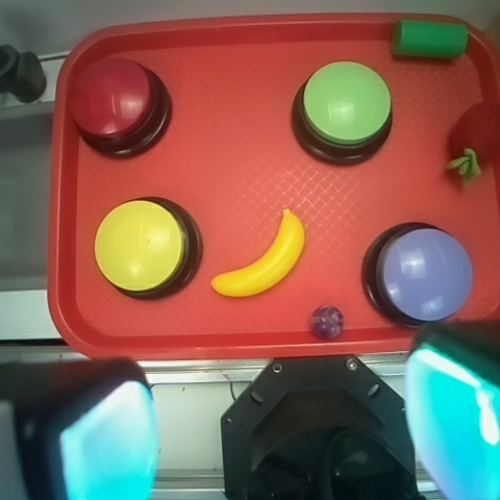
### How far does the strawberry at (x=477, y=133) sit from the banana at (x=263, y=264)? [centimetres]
20.5 cm

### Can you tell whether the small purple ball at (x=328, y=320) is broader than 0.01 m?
Yes

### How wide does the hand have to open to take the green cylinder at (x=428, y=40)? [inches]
1.1 in

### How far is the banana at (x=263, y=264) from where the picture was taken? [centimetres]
27.9 cm

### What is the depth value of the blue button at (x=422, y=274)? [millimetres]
257 mm

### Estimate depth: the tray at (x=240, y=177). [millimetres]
300 mm

